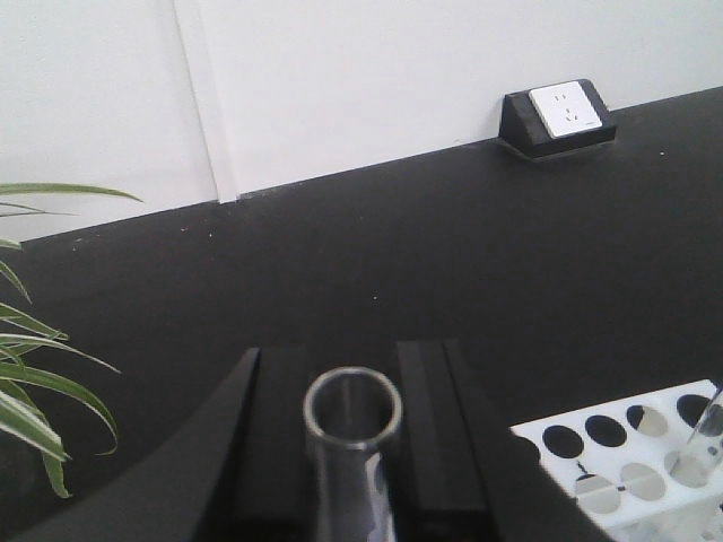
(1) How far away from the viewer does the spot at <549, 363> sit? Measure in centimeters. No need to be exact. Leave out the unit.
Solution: 51
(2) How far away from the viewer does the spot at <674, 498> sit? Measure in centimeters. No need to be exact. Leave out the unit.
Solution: 31
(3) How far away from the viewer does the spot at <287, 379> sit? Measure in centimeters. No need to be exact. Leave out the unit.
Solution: 10
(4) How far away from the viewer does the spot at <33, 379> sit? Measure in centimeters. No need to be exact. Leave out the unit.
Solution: 33
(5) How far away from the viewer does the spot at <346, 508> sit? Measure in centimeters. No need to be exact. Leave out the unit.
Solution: 9
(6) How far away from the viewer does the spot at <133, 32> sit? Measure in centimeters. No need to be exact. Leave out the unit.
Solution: 63
